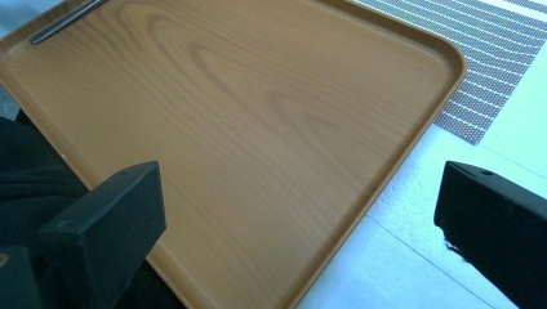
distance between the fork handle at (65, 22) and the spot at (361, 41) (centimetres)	31.3
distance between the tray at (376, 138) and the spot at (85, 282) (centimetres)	18.6
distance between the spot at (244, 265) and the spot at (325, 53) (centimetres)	18.4
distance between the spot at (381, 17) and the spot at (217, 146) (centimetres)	18.3
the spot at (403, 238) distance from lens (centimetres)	17.0
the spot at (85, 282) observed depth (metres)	0.057
